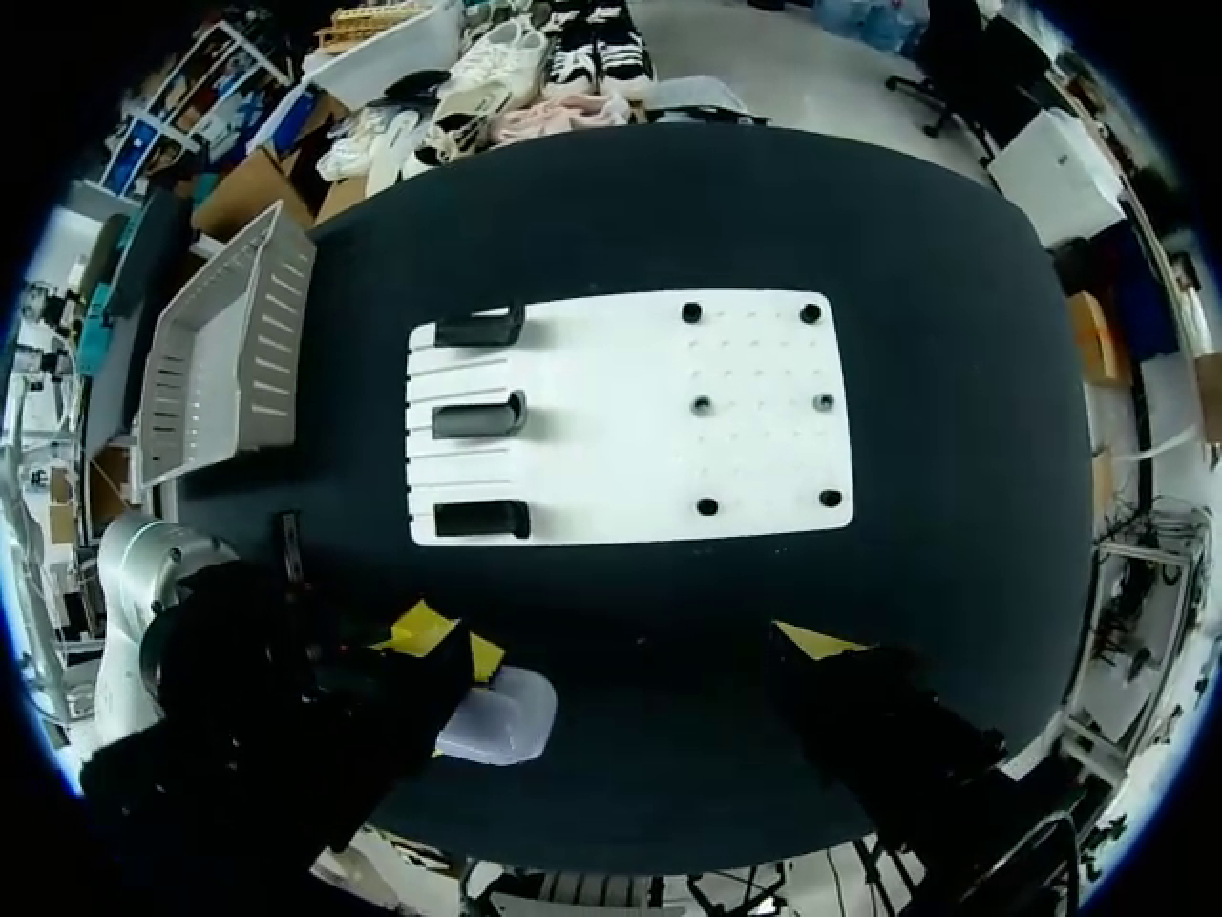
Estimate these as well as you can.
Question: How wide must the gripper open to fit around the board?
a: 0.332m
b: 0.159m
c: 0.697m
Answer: b

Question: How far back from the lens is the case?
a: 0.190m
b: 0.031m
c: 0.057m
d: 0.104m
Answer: d

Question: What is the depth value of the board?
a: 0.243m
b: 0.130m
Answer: a

